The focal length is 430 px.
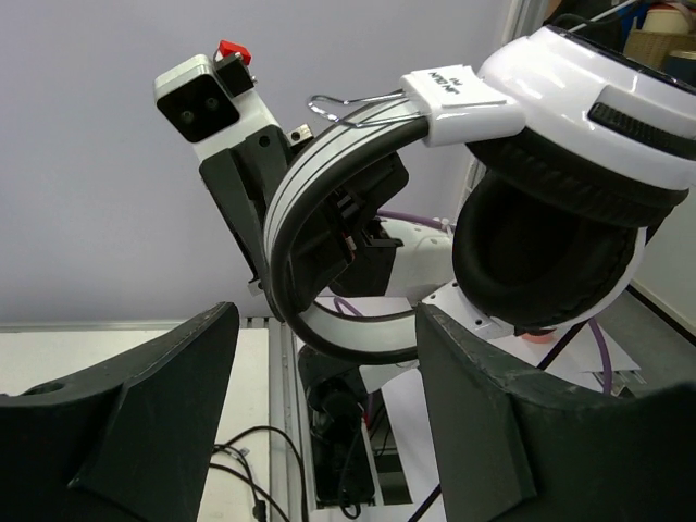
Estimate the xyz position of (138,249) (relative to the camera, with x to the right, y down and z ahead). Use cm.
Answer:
(-33.3, -2.6, 70.3)

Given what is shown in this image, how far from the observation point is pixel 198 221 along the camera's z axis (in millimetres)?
695

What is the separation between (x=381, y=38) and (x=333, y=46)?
0.070m

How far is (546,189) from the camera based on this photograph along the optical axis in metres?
0.165

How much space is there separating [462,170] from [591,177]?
0.631m

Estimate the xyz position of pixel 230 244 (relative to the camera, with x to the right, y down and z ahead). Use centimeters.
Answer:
(-18.7, -3.6, 72.6)

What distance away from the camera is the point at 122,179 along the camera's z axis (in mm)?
642

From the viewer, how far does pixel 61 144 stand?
60.2 cm

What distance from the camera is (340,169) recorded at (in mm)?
163

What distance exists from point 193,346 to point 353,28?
0.598 m

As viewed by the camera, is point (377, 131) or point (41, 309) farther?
point (41, 309)

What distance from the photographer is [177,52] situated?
22.33 inches

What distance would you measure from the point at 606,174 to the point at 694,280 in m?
2.533

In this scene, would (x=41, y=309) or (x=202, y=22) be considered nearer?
(x=202, y=22)

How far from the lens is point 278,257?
18.5 centimetres

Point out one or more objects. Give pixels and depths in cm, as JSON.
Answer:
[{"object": "ear cup", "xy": [567, 152], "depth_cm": 15.6}, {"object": "headband", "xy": [326, 173], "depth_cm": 16.5}]

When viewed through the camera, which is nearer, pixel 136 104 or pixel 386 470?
pixel 386 470

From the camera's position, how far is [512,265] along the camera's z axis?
0.237m
